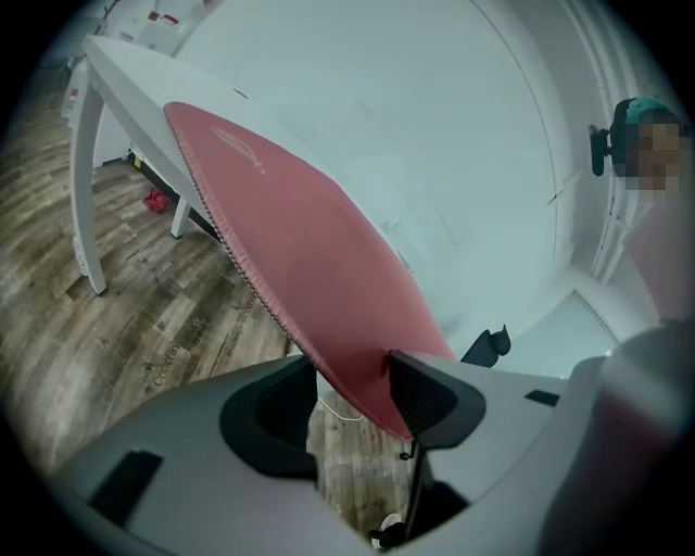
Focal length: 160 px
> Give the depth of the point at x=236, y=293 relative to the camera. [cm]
Approx. 79.4 cm.
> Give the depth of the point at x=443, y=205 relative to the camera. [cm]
Approx. 81.1 cm.
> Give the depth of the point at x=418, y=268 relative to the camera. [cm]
Approx. 101.1 cm.
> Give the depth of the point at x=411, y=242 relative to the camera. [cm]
Approx. 89.0 cm.
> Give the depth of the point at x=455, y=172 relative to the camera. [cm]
Approx. 70.1 cm.
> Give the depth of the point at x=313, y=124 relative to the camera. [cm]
Approx. 56.8 cm.
